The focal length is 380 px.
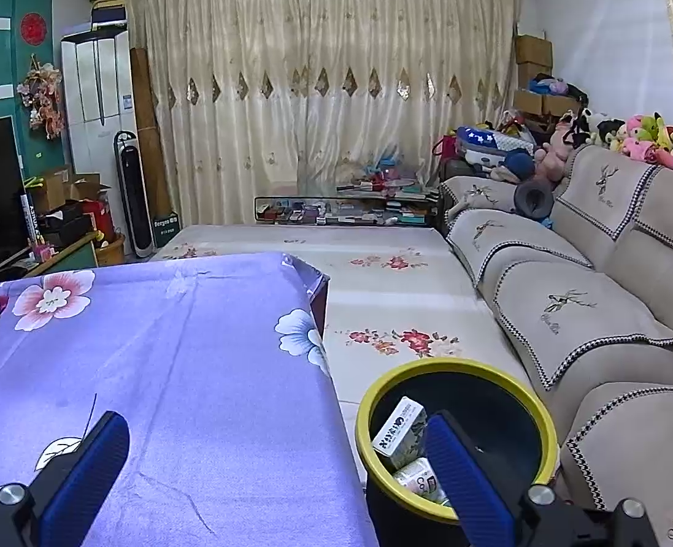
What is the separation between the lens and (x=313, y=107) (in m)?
2.714

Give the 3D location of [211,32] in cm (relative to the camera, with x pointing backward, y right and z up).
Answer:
(-238.3, -86.6, 190.8)

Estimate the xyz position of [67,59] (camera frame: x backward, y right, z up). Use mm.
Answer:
(-1834, -1777, 1600)

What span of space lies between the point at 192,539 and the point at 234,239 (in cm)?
229.8

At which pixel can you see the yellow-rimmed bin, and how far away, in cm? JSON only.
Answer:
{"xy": [491, 374], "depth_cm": 44.9}

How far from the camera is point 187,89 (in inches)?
100.72

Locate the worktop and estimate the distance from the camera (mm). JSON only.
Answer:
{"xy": [169, 401], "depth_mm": 326}

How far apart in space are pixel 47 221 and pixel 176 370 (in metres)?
2.072

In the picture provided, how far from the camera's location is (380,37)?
243.5cm

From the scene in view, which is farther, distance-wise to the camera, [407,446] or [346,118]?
[346,118]

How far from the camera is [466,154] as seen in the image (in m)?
2.234

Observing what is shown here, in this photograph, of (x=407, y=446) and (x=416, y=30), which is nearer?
(x=407, y=446)

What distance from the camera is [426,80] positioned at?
256.0 cm

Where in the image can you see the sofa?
(635, 340)

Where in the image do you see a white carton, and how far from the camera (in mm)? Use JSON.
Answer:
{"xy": [400, 435], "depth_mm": 392}

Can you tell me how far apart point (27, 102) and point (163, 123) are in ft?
3.780

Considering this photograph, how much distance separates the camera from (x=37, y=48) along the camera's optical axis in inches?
65.91

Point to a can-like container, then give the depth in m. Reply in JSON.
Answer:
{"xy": [421, 478], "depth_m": 0.380}

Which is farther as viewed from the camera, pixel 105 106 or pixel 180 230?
pixel 180 230

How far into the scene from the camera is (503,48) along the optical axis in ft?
7.733

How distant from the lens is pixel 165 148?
274.1 cm

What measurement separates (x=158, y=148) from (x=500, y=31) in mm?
2887
